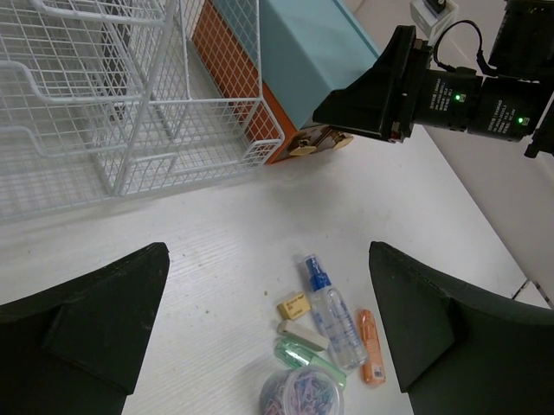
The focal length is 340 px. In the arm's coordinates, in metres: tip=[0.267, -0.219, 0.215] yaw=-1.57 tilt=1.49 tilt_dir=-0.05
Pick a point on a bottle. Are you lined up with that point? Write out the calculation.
Bottle: at (331, 315)
Going straight down, the gripper lands at: (162, 344)
Error right in the image ≈ 0.174 m
Error up in the image ≈ 0.045 m
Image right, in the arm's axes = (cos(yaw), sin(yaw)) = (cos(-1.57), sin(-1.57)) = (0.001, -1.000)
Image up, in the arm's axes = (-sin(yaw), cos(yaw)) = (1.000, 0.001)
Move = error right · image right + error up · image up = 0.174 · (0.001, -1.000) + 0.045 · (1.000, 0.001) = (0.045, -0.174) m
New position = tip + move = (0.267, -0.219) + (0.045, -0.174) = (0.312, -0.393) m
Length of the move = √(0.045² + (-0.174)²) = 0.180 m
Lined up (within 0.02 m)? 0.180 ≥ 0.02, so no
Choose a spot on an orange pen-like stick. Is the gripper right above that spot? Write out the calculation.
Orange pen-like stick: at (372, 371)
Going straight down, the gripper lands at: (162, 344)
Error right in the image ≈ 0.234 m
Error up in the image ≈ -0.009 m
Image right, in the arm's axes = (cos(yaw), sin(yaw)) = (cos(-1.57), sin(-1.57)) = (0.001, -1.000)
Image up, in the arm's axes = (-sin(yaw), cos(yaw)) = (1.000, 0.001)
Move = error right · image right + error up · image up = 0.234 · (0.001, -1.000) + (-0.009) · (1.000, 0.001) = (-0.009, -0.234) m
New position = tip + move = (0.267, -0.219) + (-0.009, -0.234) = (0.258, -0.453) m
Length of the move = √((-0.009)² + (-0.234)²) = 0.234 m
Lined up (within 0.02 m)? 0.234 ≥ 0.02, so no
